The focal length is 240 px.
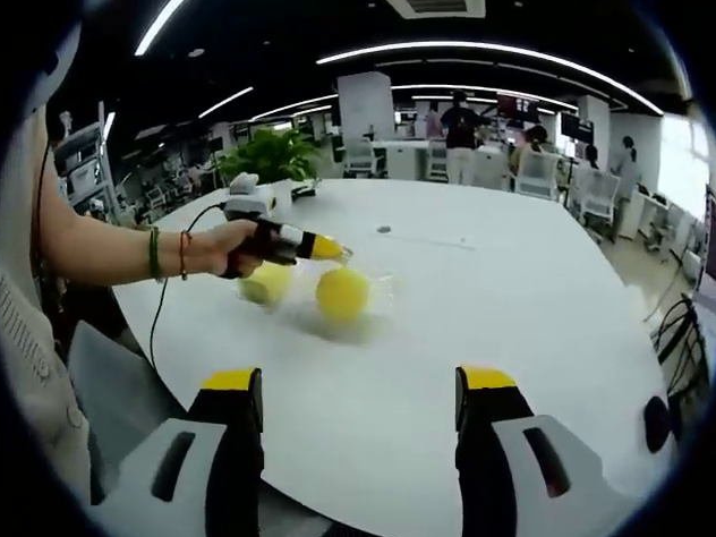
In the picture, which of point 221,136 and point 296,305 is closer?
point 296,305

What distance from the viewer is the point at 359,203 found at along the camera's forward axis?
871mm

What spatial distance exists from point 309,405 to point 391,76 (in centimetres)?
656.0

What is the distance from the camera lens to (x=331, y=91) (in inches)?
177.08

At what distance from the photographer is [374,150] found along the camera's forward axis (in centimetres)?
323.2

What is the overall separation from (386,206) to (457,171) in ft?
7.530

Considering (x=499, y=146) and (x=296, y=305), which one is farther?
(x=499, y=146)

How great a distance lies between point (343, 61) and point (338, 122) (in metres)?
1.578

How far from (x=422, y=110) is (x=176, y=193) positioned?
6.250m

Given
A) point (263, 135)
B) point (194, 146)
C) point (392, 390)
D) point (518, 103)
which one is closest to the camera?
point (392, 390)

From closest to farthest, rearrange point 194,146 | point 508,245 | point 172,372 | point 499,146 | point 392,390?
point 392,390 → point 172,372 → point 508,245 → point 499,146 → point 194,146

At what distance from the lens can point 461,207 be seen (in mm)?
755

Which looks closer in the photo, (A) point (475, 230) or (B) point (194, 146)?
(A) point (475, 230)

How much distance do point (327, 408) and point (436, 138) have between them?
10.613 feet

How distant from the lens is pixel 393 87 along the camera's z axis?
4.630 meters

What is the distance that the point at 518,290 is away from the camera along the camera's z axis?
38.3 cm

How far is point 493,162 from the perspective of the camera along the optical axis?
8.215ft

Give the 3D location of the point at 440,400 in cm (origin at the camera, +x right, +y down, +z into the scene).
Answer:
(9.8, 15.9, 24.4)

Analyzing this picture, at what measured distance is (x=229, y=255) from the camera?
0.299 m

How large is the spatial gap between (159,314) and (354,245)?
525mm

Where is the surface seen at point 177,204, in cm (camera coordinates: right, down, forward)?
(-426.8, -149.6, 431.8)

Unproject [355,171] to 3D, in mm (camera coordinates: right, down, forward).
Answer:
(-45, -1513, 3527)

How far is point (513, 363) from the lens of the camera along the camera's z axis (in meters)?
0.263
